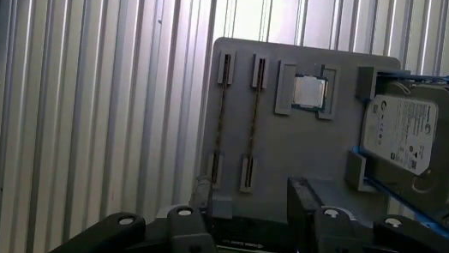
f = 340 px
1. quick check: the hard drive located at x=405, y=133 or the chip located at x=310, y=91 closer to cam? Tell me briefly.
Looks like the hard drive.
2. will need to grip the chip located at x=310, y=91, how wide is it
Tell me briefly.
32 mm wide.
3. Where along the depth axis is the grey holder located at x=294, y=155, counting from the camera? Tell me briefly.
Roughly 371 mm from the viewpoint.
